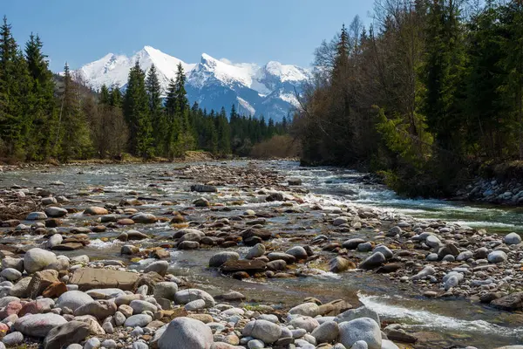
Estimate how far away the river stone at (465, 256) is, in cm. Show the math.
Edge pixels: (455, 258), (473, 253)
True size ≈ 28.9 cm
Size in pixels = √((473 − 455)² + (258 − 253)²) = 19 px
Focal length ≈ 440 px
Distance = focal length × true size / size in pixels = 440 × 28.9 / 19 = 669.3 cm
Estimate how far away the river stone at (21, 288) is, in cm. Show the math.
Edge pixels: (26, 276), (20, 297)
True size ≈ 24.1 cm
Size in pixels = √((26 − 20)² + (297 − 276)²) = 22 px
Distance = focal length × true size / size in pixels = 440 × 24.1 / 22 = 482.0 cm
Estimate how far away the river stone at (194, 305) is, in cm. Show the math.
Edge pixels: (184, 308), (205, 302)
True size ≈ 23.2 cm
Size in pixels = √((205 − 184)² + (308 − 302)²) = 22 px
Distance = focal length × true size / size in pixels = 440 × 23.2 / 22 = 464.0 cm
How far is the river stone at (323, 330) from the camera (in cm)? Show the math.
Edge pixels: (311, 333), (339, 333)
True size ≈ 24.6 cm
Size in pixels = 339 − 311 = 28 px
Distance = focal length × true size / size in pixels = 440 × 24.6 / 28 = 386.6 cm
